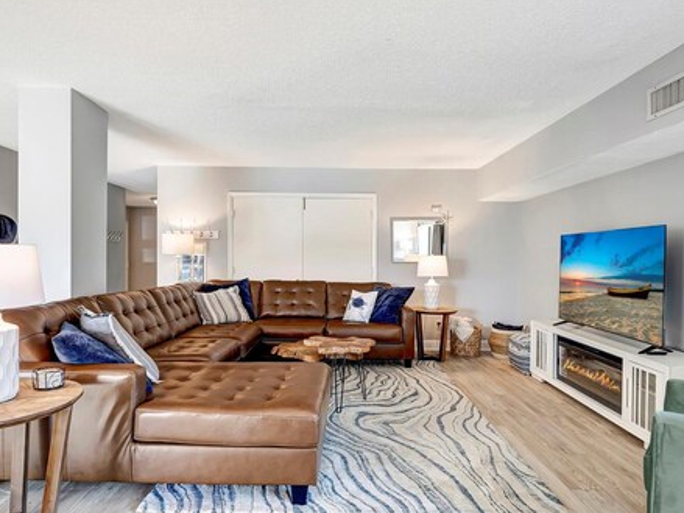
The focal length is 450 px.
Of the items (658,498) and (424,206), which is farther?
(424,206)

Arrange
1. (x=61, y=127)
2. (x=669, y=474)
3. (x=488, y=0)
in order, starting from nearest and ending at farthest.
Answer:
1. (x=669, y=474)
2. (x=488, y=0)
3. (x=61, y=127)

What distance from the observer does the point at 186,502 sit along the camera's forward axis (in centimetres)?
224

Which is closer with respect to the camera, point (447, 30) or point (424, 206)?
point (447, 30)

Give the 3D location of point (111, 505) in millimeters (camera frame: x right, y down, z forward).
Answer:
(-1113, 1202, 2225)

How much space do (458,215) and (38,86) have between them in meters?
4.72

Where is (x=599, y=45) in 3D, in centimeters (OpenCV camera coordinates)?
(142, -116, 247)

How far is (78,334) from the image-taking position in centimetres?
238

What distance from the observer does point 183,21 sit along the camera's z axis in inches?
88.9

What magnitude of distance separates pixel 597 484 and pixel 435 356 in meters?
3.06

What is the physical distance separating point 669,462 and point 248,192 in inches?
207

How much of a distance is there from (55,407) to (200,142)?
3.53 m

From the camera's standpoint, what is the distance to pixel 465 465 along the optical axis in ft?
8.58

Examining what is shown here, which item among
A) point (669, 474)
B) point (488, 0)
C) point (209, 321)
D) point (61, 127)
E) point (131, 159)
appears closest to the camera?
point (669, 474)

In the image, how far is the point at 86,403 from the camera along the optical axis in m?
2.17

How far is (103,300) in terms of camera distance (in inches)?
127

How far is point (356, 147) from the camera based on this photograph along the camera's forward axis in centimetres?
490

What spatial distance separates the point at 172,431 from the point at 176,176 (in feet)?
14.9

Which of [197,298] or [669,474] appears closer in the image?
[669,474]

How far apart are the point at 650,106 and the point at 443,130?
181 centimetres

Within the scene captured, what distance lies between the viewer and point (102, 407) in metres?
2.17

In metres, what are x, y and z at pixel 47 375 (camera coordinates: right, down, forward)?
(-1.25, 0.50, 1.96)

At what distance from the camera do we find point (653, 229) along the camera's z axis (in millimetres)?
3067
